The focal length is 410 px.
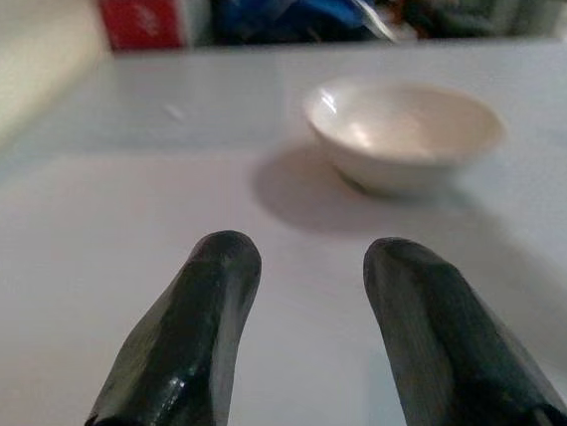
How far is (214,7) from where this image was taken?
889 millimetres

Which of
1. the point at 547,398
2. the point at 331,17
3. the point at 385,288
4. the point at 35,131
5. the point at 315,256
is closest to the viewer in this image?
the point at 547,398

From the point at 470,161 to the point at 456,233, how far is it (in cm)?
5.5

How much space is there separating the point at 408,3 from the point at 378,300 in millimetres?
978

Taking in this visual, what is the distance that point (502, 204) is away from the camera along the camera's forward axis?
340mm

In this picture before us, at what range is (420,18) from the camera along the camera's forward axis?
904 mm

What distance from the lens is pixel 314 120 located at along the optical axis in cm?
35.2

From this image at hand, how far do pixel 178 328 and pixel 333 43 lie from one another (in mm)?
892

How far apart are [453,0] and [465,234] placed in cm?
91.9

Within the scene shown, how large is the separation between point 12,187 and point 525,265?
16.87 inches

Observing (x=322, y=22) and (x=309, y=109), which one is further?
(x=322, y=22)

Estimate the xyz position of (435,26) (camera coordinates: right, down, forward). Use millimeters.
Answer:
(337, -414, 902)

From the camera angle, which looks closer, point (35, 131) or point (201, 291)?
point (201, 291)

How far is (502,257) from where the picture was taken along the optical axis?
0.965ft

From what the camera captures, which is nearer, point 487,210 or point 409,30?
point 487,210

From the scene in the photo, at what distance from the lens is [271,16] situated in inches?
32.99

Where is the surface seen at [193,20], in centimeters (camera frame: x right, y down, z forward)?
(-18.2, -39.0, 81.7)

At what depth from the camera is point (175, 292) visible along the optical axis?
7.0 centimetres

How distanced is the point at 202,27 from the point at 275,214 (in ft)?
2.24

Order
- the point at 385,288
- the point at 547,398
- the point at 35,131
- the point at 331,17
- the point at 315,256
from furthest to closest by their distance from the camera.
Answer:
the point at 331,17 > the point at 35,131 > the point at 315,256 > the point at 385,288 > the point at 547,398

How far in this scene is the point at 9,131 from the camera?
1.480ft

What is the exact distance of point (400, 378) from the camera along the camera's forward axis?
0.08 metres

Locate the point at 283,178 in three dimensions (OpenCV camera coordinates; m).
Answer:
(0.000, -0.031, 0.371)
